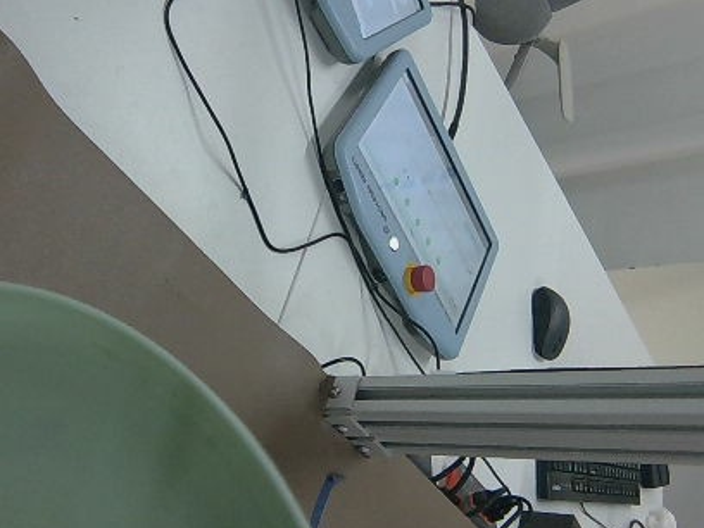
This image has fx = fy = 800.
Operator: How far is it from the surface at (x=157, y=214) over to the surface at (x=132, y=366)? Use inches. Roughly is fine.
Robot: My estimate is 11 inches.
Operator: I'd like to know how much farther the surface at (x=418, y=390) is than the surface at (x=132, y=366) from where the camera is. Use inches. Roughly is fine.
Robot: Around 14 inches deeper.
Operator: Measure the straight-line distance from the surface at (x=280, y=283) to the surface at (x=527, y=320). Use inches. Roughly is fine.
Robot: Best guess: 21 inches.
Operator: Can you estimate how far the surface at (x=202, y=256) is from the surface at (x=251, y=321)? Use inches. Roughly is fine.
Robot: ~2 inches
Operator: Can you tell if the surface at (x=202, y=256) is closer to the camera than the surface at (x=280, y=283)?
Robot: Yes
